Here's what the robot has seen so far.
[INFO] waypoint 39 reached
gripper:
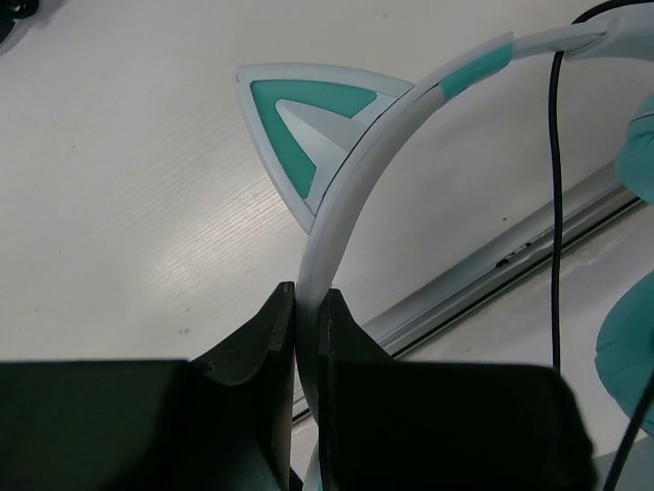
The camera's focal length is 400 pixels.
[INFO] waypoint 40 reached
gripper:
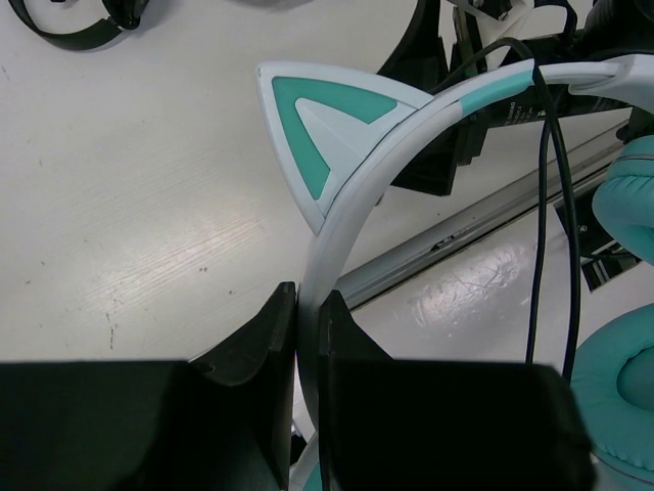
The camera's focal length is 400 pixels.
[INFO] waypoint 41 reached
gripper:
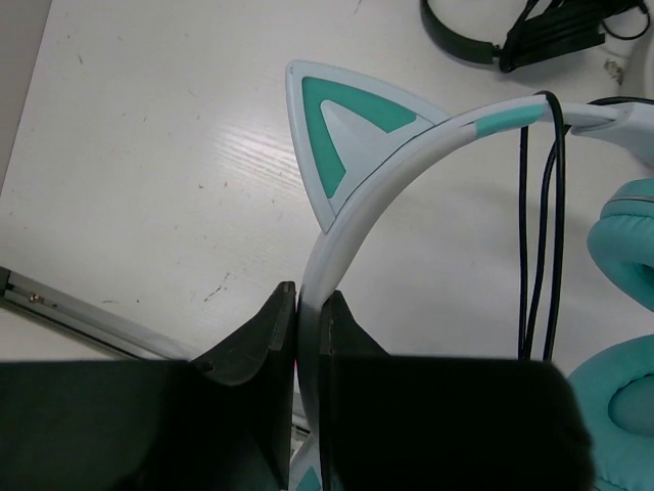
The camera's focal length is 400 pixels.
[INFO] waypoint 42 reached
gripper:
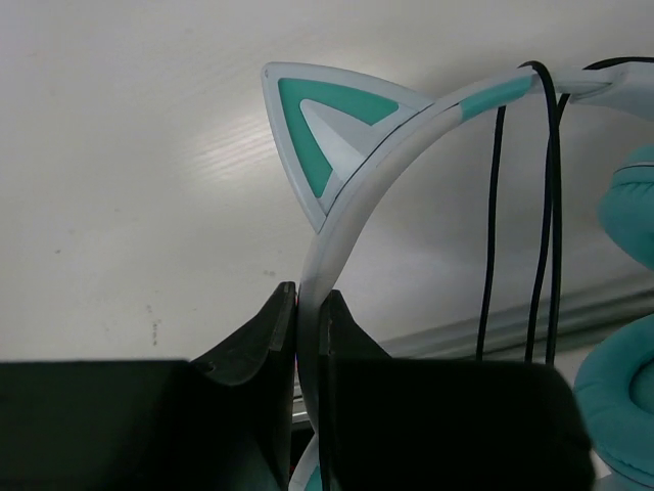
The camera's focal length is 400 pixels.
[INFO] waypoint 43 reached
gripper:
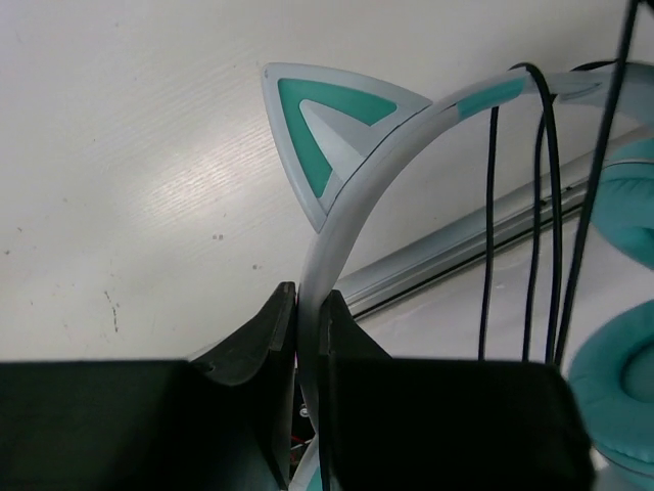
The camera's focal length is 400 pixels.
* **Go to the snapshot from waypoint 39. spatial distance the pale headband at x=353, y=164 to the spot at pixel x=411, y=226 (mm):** 222
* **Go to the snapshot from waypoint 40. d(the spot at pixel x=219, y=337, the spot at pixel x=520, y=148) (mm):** 436
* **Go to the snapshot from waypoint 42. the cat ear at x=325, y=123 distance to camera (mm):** 120
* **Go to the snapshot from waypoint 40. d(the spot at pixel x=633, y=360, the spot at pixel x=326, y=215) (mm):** 143
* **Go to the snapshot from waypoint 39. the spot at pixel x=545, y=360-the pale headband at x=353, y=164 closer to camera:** pale headband at x=353, y=164
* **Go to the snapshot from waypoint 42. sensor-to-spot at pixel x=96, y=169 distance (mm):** 315
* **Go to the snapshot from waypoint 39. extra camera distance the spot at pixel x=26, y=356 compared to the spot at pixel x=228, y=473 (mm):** 295
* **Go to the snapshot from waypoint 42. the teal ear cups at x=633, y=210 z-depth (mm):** 147
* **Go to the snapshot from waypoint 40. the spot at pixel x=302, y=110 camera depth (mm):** 120
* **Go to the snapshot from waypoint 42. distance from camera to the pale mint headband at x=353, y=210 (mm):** 124
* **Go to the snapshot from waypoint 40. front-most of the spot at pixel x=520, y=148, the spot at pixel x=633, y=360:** spot at pixel x=633, y=360
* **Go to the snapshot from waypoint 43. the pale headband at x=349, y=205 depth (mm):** 123
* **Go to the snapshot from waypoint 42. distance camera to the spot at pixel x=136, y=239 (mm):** 330
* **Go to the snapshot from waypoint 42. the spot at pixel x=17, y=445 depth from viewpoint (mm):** 31
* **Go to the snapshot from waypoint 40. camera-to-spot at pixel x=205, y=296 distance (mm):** 460
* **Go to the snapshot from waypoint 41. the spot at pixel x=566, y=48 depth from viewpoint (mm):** 308
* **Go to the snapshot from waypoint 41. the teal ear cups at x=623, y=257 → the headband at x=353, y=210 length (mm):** 124
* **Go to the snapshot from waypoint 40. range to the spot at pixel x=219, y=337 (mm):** 463
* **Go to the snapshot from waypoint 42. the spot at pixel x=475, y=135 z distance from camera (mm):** 262
